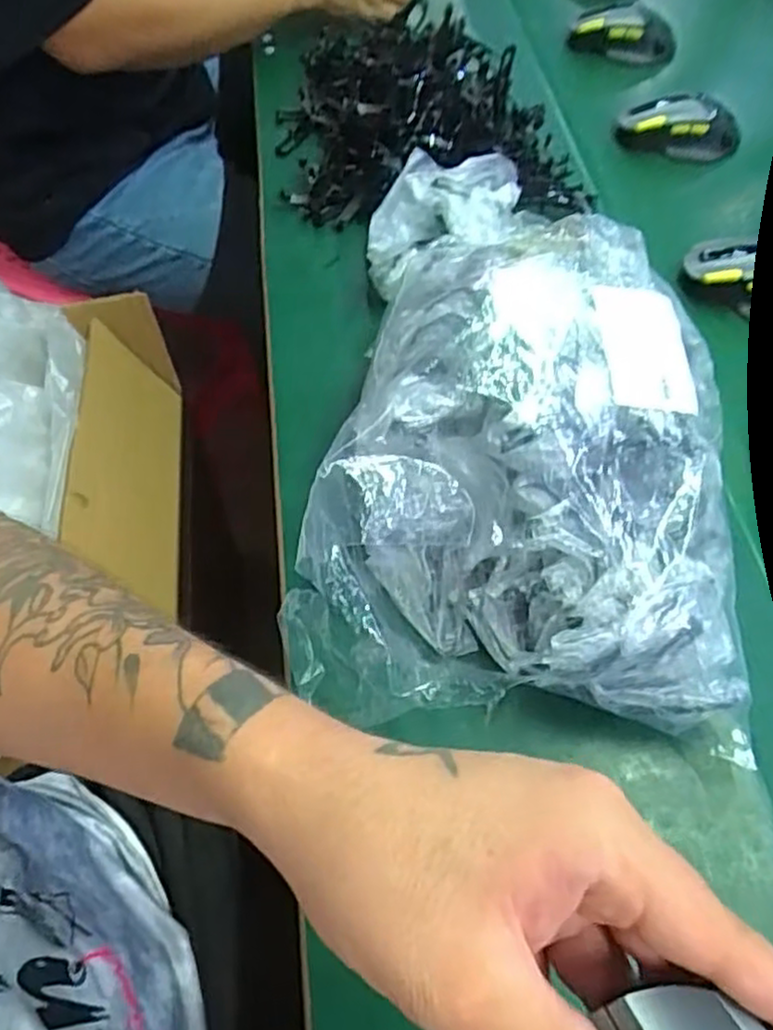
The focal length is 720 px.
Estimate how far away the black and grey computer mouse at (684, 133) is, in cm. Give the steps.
Endpoints: (613, 129), (739, 129)
Real size ≈ 11.4 cm
Size in pixels = 739 - 613 = 126 px
Depth = focal length * real size / size in pixels = 720 * 11.4 / 126 = 65.1 cm
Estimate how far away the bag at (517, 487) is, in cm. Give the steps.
Endpoints: (490, 152), (490, 705)
Real size ≈ 31.3 cm
Size in pixels = 705 - 152 = 553 px
Depth = focal length * real size / size in pixels = 720 * 31.3 / 553 = 40.8 cm
